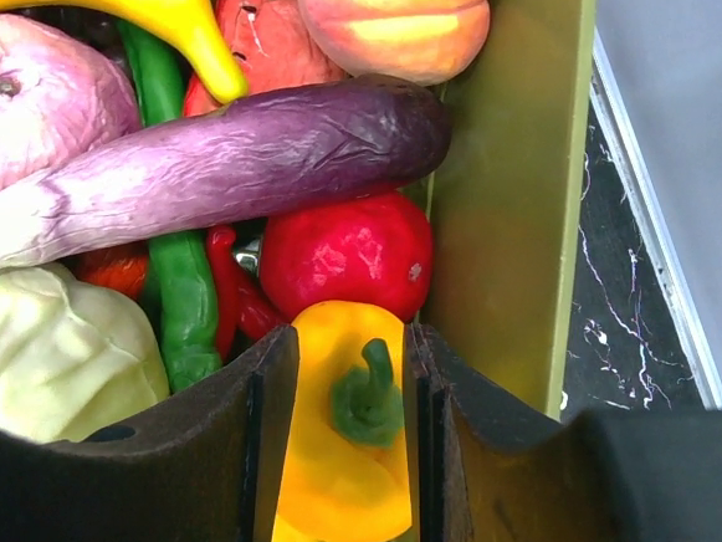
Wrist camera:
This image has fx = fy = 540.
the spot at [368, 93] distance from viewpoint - 18.1 cm
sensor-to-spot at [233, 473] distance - 8.2 cm
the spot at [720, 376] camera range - 35.3 cm
